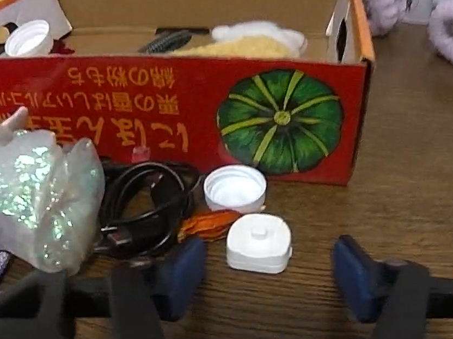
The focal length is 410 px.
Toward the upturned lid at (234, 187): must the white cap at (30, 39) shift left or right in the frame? right
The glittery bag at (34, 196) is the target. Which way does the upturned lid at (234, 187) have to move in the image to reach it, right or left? left
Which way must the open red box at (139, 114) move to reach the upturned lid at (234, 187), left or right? right
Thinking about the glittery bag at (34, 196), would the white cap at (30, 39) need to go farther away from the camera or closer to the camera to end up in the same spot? closer
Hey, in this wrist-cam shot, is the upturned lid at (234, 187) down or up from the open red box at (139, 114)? down
